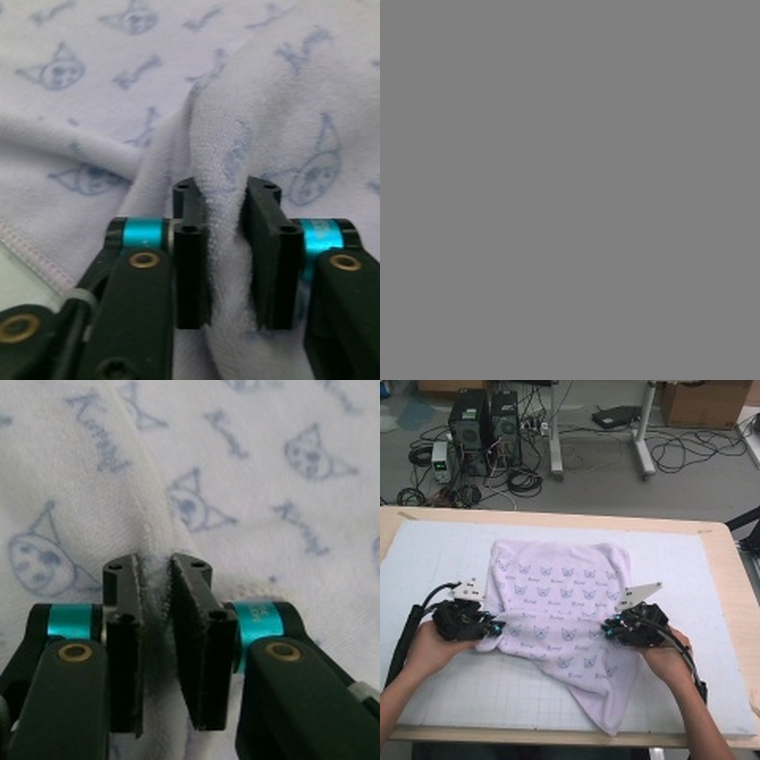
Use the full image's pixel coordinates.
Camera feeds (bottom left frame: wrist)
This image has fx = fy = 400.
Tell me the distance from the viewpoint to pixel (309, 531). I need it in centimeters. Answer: 16.0 cm
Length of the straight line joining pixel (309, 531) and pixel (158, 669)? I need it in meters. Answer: 0.088 m
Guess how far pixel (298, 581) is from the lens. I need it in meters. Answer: 0.151 m
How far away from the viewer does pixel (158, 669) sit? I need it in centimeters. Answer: 10.2 cm
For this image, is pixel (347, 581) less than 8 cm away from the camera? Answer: No
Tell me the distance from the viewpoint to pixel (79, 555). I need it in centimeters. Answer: 11.7 cm
